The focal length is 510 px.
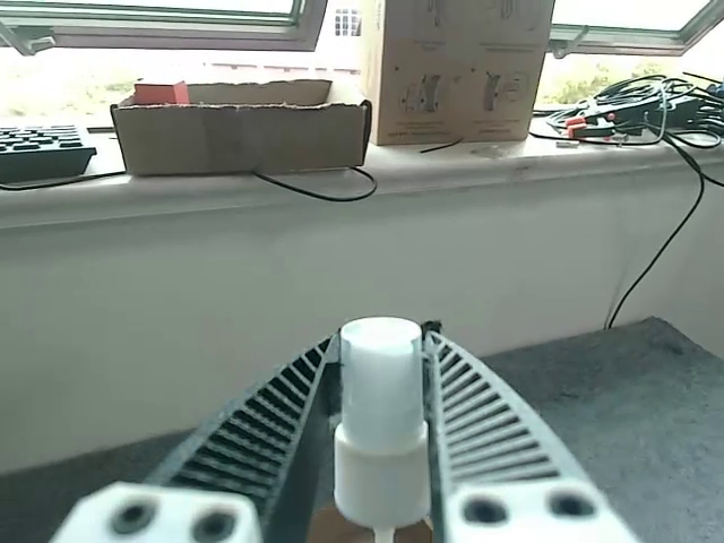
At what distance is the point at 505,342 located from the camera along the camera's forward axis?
2.190 ft

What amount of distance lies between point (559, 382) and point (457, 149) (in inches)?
12.19

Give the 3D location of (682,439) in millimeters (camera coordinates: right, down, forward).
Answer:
(337, 177, 537)

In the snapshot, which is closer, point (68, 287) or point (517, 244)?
point (68, 287)

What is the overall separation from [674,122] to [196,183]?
23.36 inches

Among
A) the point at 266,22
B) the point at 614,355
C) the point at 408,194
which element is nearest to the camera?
the point at 408,194

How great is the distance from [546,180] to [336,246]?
0.824 ft

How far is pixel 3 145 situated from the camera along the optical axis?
358 millimetres

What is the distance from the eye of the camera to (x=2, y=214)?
360 mm

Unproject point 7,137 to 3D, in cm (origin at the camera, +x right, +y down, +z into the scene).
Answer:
(-26.7, -10.0, 38.4)

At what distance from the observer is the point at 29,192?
0.360 m

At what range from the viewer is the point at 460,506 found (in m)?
0.075

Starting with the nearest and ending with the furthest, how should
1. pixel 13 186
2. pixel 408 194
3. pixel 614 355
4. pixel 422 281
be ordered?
1. pixel 13 186
2. pixel 408 194
3. pixel 422 281
4. pixel 614 355

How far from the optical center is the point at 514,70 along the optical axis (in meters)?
0.541

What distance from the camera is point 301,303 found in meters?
0.517

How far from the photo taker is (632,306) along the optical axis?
736mm

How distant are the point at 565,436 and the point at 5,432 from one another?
1.752 ft

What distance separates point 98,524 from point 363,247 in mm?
453

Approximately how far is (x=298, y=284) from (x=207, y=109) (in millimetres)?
195

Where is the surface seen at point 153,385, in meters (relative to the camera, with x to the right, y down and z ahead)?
(-0.197, 0.108, 0.485)

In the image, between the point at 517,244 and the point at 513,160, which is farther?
the point at 517,244

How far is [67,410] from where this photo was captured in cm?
46.0

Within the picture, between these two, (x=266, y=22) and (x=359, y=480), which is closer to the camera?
(x=359, y=480)
